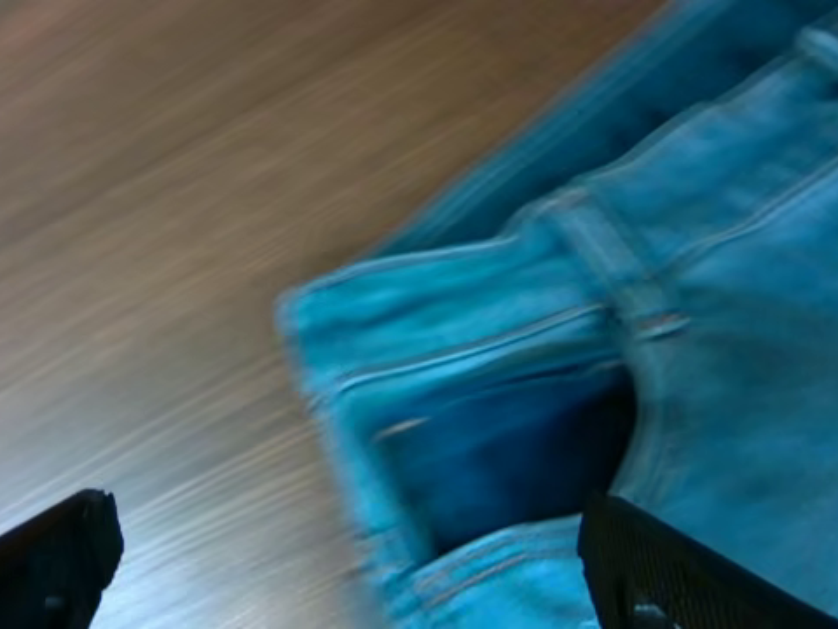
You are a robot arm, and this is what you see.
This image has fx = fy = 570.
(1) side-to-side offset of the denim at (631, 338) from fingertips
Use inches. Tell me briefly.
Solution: Something like 3.0 in right.
